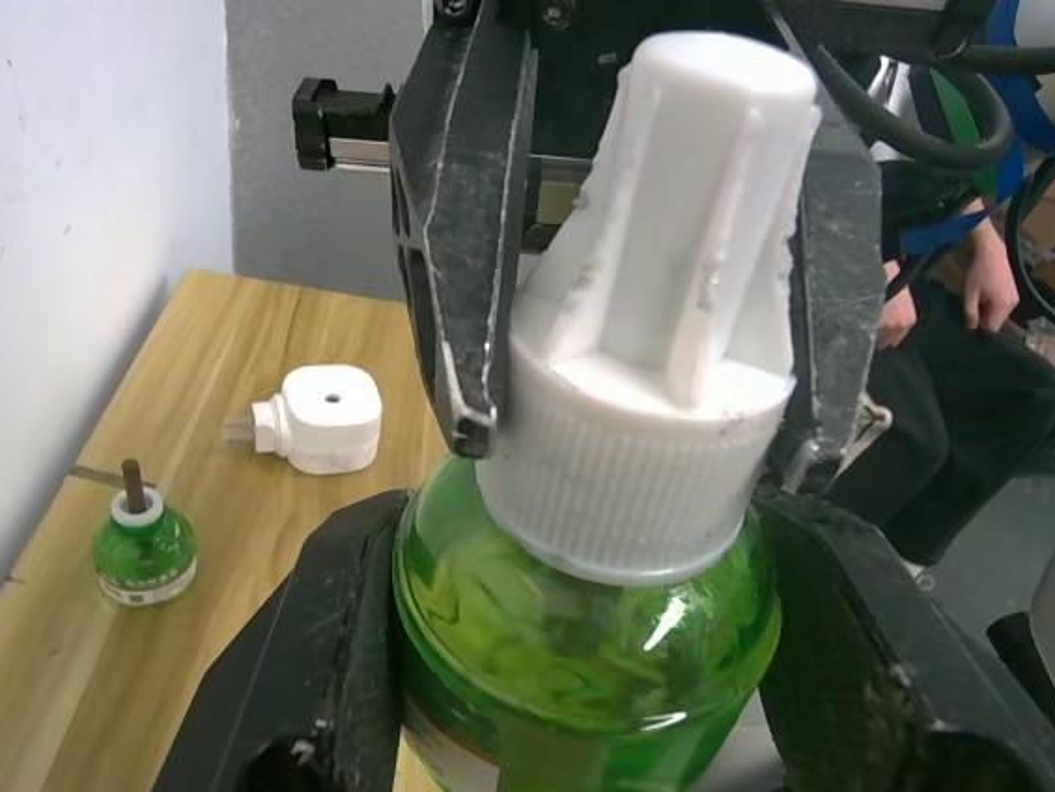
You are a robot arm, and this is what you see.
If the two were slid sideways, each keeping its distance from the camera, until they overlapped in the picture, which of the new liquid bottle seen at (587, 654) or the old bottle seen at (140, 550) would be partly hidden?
the old bottle
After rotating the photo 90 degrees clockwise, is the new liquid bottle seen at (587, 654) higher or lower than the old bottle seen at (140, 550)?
lower
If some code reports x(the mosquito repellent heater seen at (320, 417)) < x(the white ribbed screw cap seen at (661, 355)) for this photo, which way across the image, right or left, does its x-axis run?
right
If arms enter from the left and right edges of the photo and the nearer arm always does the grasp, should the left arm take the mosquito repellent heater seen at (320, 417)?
yes
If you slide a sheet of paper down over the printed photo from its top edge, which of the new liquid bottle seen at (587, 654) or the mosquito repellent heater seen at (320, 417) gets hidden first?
the mosquito repellent heater
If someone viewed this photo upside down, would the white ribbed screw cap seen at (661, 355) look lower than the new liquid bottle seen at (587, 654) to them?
yes
